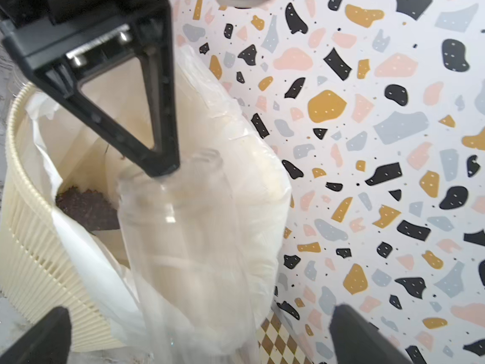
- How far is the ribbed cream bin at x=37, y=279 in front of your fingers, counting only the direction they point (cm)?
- 12.6 centimeters
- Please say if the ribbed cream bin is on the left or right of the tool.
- left
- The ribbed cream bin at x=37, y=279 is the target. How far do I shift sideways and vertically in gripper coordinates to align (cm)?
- 15.5 centimeters left; 12.4 centimeters down
